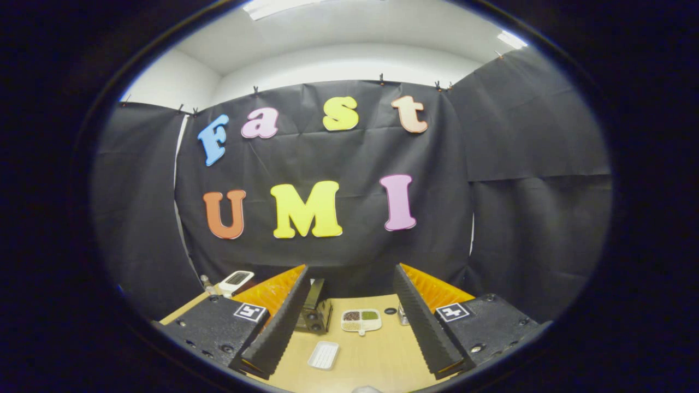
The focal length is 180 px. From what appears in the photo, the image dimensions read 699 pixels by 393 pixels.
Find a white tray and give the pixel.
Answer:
(323, 354)

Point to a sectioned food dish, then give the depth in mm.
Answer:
(360, 321), 544 mm

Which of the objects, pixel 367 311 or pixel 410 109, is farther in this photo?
pixel 410 109

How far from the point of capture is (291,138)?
0.837m

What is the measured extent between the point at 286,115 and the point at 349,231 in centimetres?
80.5

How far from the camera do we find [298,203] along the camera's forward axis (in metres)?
0.838

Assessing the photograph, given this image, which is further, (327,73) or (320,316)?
(327,73)

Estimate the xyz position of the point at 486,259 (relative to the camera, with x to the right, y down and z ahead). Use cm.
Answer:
(68.2, 35.7, 66.1)

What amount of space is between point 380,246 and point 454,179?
55.5 centimetres

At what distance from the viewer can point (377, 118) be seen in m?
0.838

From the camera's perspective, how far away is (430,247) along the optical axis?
32.02 inches

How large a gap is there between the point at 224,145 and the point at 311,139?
0.579 metres

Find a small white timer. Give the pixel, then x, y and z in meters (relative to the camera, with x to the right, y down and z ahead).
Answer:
(236, 280), at (-0.567, 0.447, 0.611)

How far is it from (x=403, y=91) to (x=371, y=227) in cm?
91.4

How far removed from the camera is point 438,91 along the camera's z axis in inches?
32.15

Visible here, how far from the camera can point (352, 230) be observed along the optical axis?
0.827 meters

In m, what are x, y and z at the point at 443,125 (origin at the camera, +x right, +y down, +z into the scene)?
(0.499, -0.478, 0.814)

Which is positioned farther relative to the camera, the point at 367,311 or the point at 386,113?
the point at 386,113

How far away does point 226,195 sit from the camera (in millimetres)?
805

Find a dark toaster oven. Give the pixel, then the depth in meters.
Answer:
(313, 315), 0.414 meters

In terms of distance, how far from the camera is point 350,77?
2.705 feet
